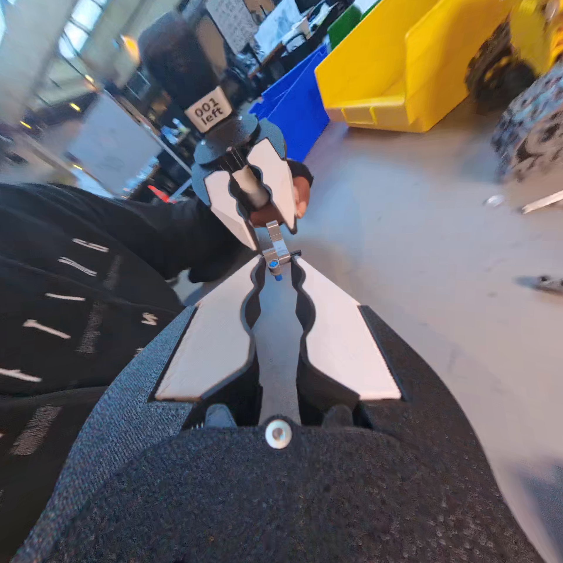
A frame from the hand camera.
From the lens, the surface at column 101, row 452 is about 5.2 centimeters away.
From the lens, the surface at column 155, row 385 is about 6.5 centimeters away.
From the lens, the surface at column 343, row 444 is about 5.0 centimeters away.
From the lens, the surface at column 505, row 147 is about 17.3 centimeters away.
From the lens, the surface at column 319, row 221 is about 31.9 centimeters away.
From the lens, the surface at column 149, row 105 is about 449.5 centimeters away.
